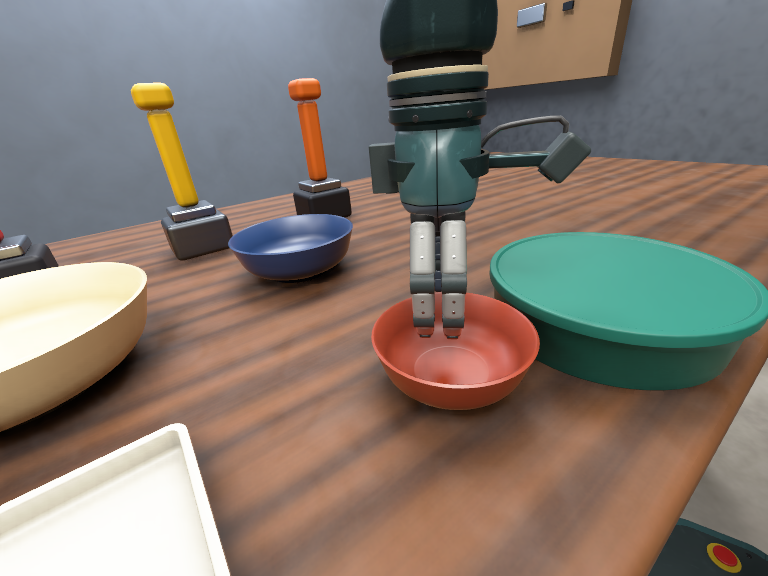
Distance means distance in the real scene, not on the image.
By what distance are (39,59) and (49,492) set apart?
2.71m

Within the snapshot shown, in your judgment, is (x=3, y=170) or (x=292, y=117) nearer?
(x=3, y=170)

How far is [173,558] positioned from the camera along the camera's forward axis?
0.519 feet

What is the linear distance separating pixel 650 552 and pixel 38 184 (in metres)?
2.89

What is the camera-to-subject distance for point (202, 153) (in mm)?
2433

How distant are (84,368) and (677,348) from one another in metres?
0.38

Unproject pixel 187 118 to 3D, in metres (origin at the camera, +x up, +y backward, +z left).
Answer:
(1.133, -2.316, 1.314)

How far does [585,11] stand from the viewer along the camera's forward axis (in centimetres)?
208.6

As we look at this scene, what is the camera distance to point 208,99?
92.56 inches

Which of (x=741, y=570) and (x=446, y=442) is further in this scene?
(x=741, y=570)

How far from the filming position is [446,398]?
7.77 inches

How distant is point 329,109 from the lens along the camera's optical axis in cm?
286.8

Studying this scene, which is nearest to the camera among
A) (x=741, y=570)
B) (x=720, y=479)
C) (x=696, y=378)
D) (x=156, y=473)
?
(x=156, y=473)

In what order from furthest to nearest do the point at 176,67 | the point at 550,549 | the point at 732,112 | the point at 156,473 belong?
the point at 176,67 > the point at 732,112 > the point at 156,473 > the point at 550,549

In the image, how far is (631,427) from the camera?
205 mm

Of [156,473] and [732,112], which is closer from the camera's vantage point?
[156,473]

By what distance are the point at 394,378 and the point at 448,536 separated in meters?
0.08

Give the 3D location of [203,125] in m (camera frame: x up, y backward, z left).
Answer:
(1.117, -2.382, 1.241)

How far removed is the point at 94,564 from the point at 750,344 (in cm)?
42.9

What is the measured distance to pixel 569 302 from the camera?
0.24 metres

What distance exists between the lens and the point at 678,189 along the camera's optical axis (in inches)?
25.76

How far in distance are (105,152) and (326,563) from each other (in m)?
2.76

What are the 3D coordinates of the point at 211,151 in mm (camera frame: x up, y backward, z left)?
(970, -2461, 1226)
